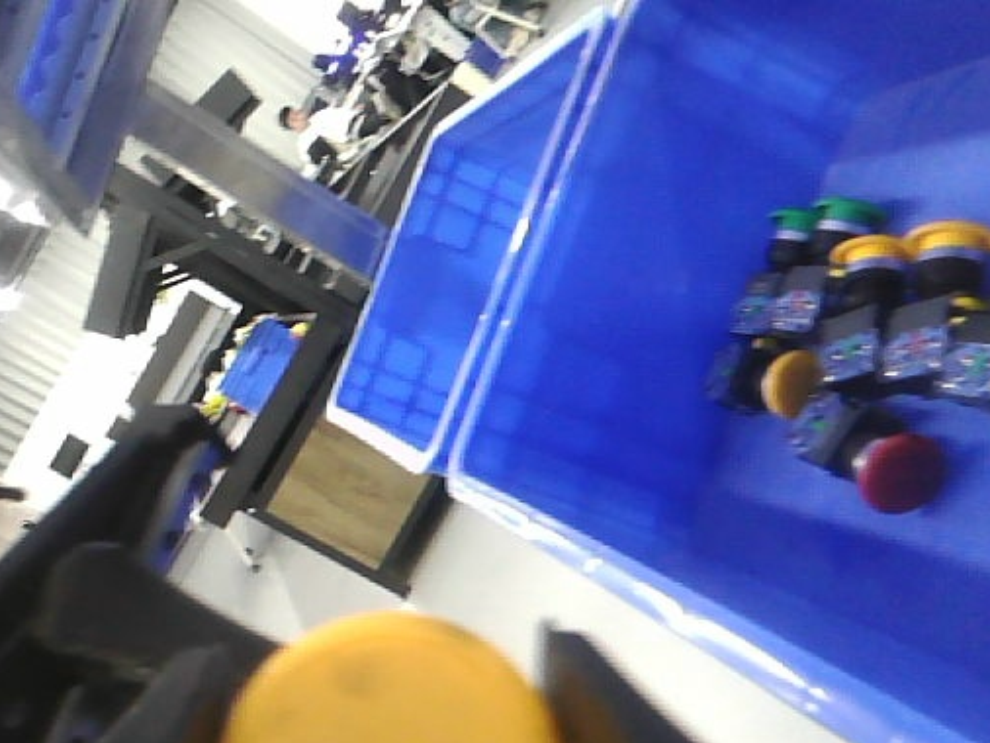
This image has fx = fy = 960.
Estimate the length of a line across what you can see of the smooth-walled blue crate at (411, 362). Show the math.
Real span ≈ 32.1 cm
Edges: (379, 448), (527, 67)
Span in pixels = √((527 - 379)² + (448 - 67)²) = 409 px
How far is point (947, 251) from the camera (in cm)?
44.5
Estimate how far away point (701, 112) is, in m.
0.592
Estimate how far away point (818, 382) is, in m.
0.506
